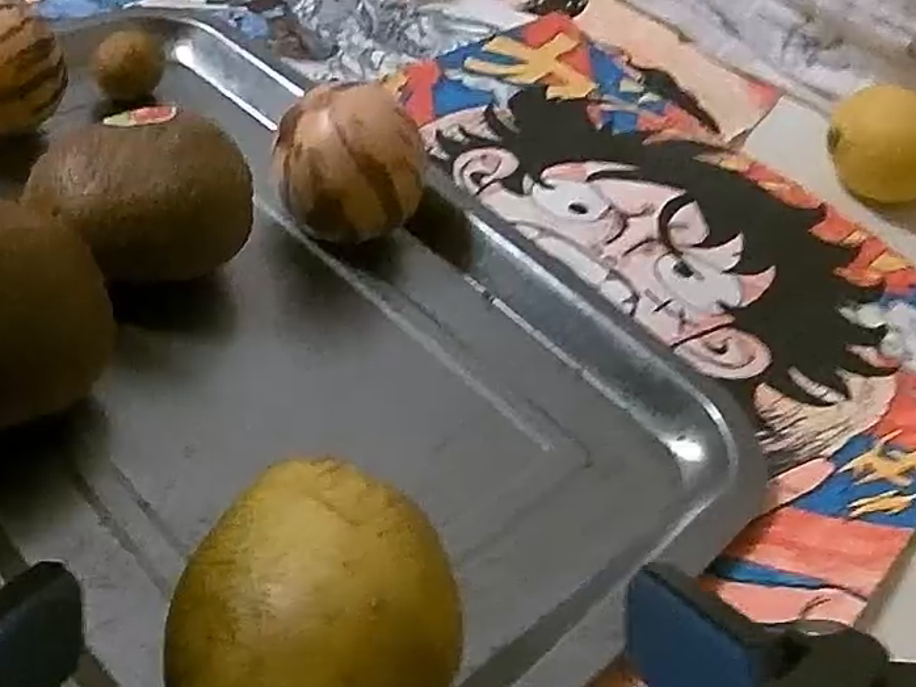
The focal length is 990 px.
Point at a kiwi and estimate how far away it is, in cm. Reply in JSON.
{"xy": [158, 191], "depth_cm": 25.7}
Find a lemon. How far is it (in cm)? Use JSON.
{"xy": [886, 137], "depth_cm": 38.1}
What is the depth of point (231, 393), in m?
0.261
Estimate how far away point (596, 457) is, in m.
0.264
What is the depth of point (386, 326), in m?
0.289
